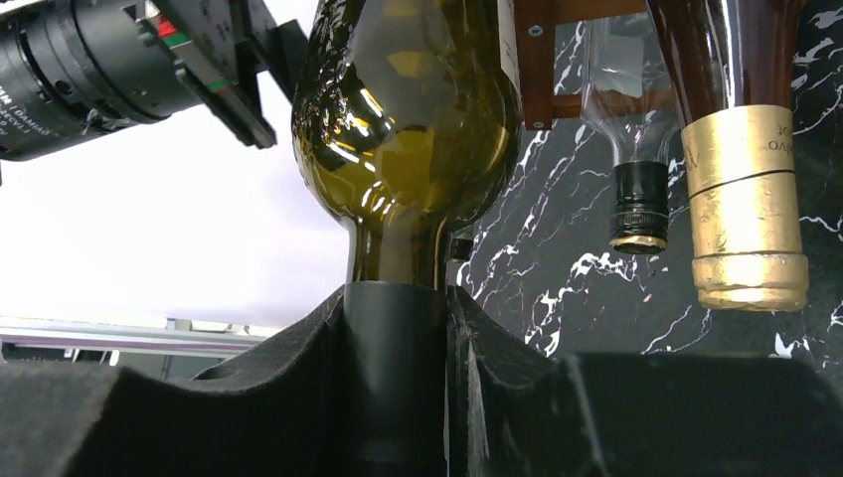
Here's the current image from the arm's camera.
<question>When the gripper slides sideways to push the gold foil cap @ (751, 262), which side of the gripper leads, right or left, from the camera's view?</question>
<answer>Right.</answer>
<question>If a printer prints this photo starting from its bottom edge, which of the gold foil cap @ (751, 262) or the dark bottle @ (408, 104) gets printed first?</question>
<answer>The gold foil cap.</answer>
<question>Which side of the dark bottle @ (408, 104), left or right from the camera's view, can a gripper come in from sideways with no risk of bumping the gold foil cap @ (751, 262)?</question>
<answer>Left.</answer>
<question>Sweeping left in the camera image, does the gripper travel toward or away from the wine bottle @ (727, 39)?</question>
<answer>Away from.</answer>
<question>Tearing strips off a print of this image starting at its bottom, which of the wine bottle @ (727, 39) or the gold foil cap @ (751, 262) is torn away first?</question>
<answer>The gold foil cap.</answer>
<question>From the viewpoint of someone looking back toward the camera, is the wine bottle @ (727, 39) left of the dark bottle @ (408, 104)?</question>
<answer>Yes.</answer>
